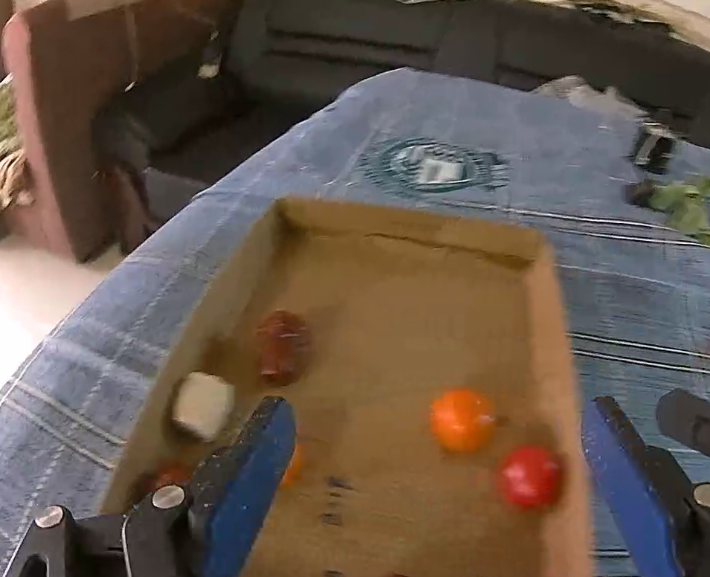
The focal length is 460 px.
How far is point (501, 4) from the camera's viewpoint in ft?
3.87

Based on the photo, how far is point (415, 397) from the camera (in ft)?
0.83

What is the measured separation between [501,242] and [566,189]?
0.18 m

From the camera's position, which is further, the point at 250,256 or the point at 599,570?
the point at 250,256

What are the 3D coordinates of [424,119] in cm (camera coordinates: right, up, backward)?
(8.6, 22.0, -56.2)

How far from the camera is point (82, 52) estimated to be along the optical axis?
1.09 meters

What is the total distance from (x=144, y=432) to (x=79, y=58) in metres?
1.41

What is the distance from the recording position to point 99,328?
0.28m

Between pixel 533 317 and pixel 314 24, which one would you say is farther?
pixel 314 24

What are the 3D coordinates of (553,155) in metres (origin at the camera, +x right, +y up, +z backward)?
(0.240, 0.165, -0.507)

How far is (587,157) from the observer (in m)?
0.51

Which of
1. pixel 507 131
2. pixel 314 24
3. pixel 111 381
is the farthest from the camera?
pixel 314 24

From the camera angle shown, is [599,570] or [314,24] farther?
[314,24]

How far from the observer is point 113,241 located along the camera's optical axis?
1558 mm

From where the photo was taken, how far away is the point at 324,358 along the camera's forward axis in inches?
10.75

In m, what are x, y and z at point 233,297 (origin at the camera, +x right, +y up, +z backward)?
(-0.079, -0.006, -0.291)

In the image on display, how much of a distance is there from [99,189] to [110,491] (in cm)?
152.8

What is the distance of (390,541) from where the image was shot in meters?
0.19

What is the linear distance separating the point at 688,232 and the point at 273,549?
47.6 centimetres

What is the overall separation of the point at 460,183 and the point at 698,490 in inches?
16.00

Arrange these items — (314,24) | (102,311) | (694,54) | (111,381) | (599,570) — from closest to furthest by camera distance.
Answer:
(599,570)
(111,381)
(102,311)
(694,54)
(314,24)

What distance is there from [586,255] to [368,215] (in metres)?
0.19

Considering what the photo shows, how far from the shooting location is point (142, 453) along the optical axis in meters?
0.20
